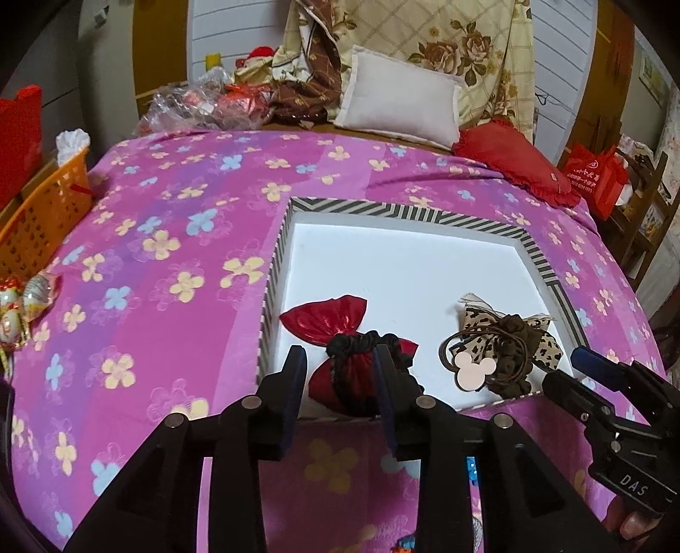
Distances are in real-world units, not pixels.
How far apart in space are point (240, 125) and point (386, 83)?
1.569ft

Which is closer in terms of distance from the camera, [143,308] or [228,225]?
[143,308]

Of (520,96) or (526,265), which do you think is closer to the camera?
(526,265)

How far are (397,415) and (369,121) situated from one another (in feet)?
2.64

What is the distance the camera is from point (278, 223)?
297 millimetres

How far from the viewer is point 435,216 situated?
0.964 feet

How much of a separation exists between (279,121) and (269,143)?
0.29m

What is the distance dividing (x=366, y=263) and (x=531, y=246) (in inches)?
9.47

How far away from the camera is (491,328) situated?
19.6cm

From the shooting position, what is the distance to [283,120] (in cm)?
67.5

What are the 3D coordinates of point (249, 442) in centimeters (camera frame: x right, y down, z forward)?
(-2.6, 4.5, 6.2)

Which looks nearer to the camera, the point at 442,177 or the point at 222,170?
the point at 222,170

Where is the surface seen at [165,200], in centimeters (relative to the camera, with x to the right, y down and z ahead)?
(-26.7, -12.9, 32.0)

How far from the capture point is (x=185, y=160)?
16.43 inches

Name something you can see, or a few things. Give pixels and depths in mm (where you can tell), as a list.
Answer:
- striped-rim tray [408, 215]: 292 mm
- black scrunchie [357, 374]: 150 mm
- pink mouse-shaped tag [473, 374]: 182 mm
- white pillow [400, 102]: 650 mm
- orange basket [43, 213]
- red cushion [514, 166]: 529 mm

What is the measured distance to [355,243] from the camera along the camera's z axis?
0.930 feet

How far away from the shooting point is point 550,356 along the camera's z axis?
0.643 ft

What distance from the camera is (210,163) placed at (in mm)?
399
